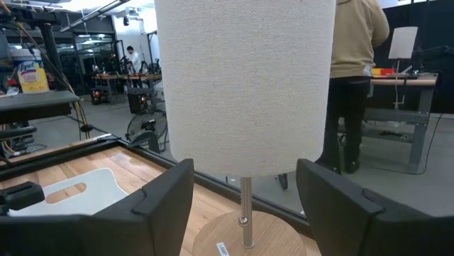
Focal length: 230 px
(1) how far do the fingers have to go forward to get to the lamp located at x=245, y=47
Give it in mm.
Solution: ~86mm
(2) how far is the lamp located at x=245, y=47 off the gripper line vertically in the hand cam
Give it in mm.
Solution: 53mm up
